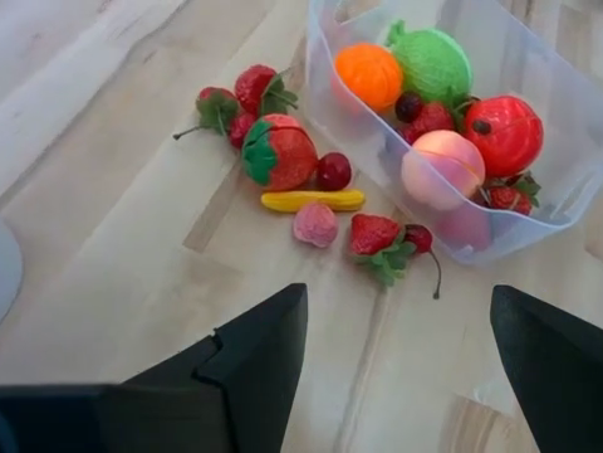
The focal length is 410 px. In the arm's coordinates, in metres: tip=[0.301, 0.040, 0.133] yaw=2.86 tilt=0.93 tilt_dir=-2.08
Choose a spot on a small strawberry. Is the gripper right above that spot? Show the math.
Small strawberry: at (381, 251)
Spot straight below the gripper: (311, 388)
Error right in the image ≈ 0.031 m
Error up in the image ≈ 0.073 m
Image right, in the arm's axes = (cos(yaw), sin(yaw)) = (cos(2.86), sin(2.86)) = (-0.961, 0.278)
Image up, in the arm's axes = (-sin(yaw), cos(yaw)) = (-0.278, -0.961)
Move = error right · image right + error up · image up = 0.031 · (-0.961, 0.278) + 0.073 · (-0.278, -0.961) = (-0.050, -0.062) m
Goal = tip + move = (0.301, 0.040) + (-0.050, -0.062) = (0.251, -0.022) m
Length of the move = √((-0.050)² + (-0.062)²) = 0.080 m
Lined up (within 0.02 m)? 0.080 ≥ 0.02, so no
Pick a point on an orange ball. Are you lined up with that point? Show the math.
Orange ball: at (367, 67)
Spot straight below the gripper: (311, 388)
Error right in the image ≈ 0.015 m
Error up in the image ≈ 0.202 m
Image right, in the arm's axes = (cos(yaw), sin(yaw)) = (cos(2.86), sin(2.86)) = (-0.961, 0.278)
Image up, in the arm's axes = (-sin(yaw), cos(yaw)) = (-0.278, -0.961)
Move = error right · image right + error up · image up = 0.015 · (-0.961, 0.278) + 0.202 · (-0.278, -0.961) = (-0.071, -0.190) m
Goal = tip + move = (0.301, 0.040) + (-0.071, -0.190) = (0.230, -0.150) m
Length of the move = √((-0.071)² + (-0.190)²) = 0.203 m
Lined up (within 0.02 m)? 0.203 ≥ 0.02, so no
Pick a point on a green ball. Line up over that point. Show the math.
Green ball: at (429, 54)
Spot straight below the gripper: (311, 388)
Error right in the image ≈ 0.061 m
Error up in the image ≈ 0.227 m
Image right, in the arm's axes = (cos(yaw), sin(yaw)) = (cos(2.86), sin(2.86)) = (-0.961, 0.278)
Image up, in the arm's axes = (-sin(yaw), cos(yaw)) = (-0.278, -0.961)
Move = error right · image right + error up · image up = 0.061 · (-0.961, 0.278) + 0.227 · (-0.278, -0.961) = (-0.122, -0.201) m
Goal = tip + move = (0.301, 0.040) + (-0.122, -0.201) = (0.179, -0.161) m
Length of the move = √((-0.122)² + (-0.201)²) = 0.235 m
Lined up before the move (within 0.02 m)? 0.235 ≥ 0.02, so no
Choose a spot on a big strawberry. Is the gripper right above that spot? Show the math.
Big strawberry: at (280, 161)
Spot straight below the gripper: (311, 388)
Error right in the image ≈ -0.034 m
Error up in the image ≈ 0.114 m
Image right, in the arm's axes = (cos(yaw), sin(yaw)) = (cos(2.86), sin(2.86)) = (-0.961, 0.278)
Image up, in the arm's axes = (-sin(yaw), cos(yaw)) = (-0.278, -0.961)
Move = error right · image right + error up · image up = -0.034 · (-0.961, 0.278) + 0.114 · (-0.278, -0.961) = (0.001, -0.119) m
Goal = tip + move = (0.301, 0.040) + (0.001, -0.119) = (0.302, -0.079) m
Length of the move = √(0.001² + (-0.119)²) = 0.119 m
Lined up (within 0.02 m)? 0.119 ≥ 0.02, so no
